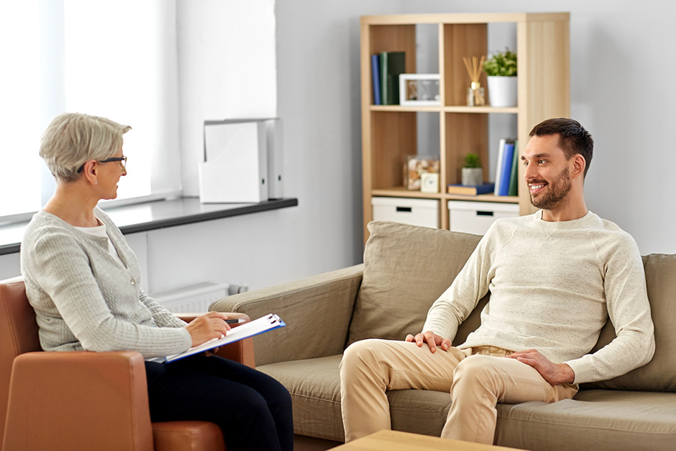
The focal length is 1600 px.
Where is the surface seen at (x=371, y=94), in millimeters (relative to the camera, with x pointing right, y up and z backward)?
(163, 639, -7802)

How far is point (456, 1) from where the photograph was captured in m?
8.20

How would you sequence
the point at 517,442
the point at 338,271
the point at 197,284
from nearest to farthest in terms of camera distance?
1. the point at 517,442
2. the point at 338,271
3. the point at 197,284

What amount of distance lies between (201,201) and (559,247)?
276 centimetres

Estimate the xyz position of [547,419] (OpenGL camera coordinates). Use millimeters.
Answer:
(506, -466, -3858)

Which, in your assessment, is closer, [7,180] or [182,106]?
[7,180]

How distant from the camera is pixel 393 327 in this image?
5.15 m

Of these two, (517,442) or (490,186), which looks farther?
(490,186)

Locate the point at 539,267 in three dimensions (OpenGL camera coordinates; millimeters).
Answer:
(566, -119, -4491)

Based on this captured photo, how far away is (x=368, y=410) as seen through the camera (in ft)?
13.5

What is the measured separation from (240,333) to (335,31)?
400cm

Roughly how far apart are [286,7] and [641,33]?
5.36 ft

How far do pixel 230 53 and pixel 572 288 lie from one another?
3.13 meters

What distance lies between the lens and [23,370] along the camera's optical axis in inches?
142

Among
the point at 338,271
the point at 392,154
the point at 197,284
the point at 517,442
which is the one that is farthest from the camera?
the point at 392,154

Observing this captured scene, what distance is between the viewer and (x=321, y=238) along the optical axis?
787cm

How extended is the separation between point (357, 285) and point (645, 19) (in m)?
2.58

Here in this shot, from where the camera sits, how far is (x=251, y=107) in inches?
281

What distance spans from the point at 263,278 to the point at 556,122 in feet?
9.58

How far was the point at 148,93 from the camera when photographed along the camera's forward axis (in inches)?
280

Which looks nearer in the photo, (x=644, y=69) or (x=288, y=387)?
(x=288, y=387)

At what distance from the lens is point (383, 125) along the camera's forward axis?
801 cm

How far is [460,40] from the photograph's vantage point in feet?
25.0
